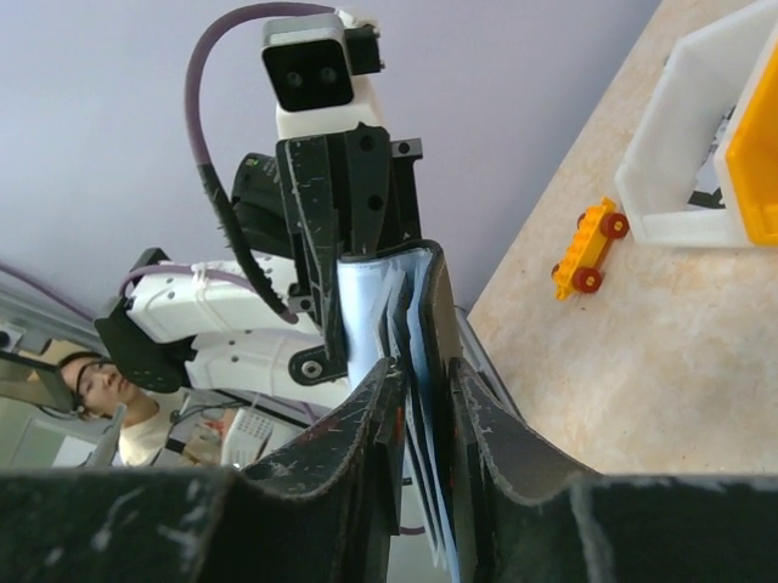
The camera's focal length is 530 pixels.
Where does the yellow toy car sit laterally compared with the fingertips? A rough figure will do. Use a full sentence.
The lateral shift required before the jaws line up with the yellow toy car is 16 centimeters to the right.

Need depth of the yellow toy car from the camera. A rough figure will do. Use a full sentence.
The camera sees the yellow toy car at a depth of 55 centimeters.

